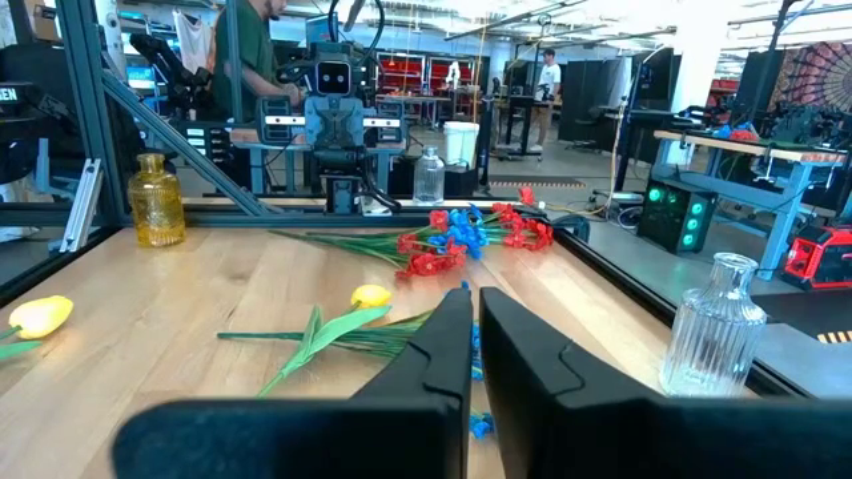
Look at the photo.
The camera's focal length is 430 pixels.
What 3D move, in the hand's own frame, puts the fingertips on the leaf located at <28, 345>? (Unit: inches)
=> Left: 13.9 inches, down: 6.4 inches, forward: 8.6 inches.
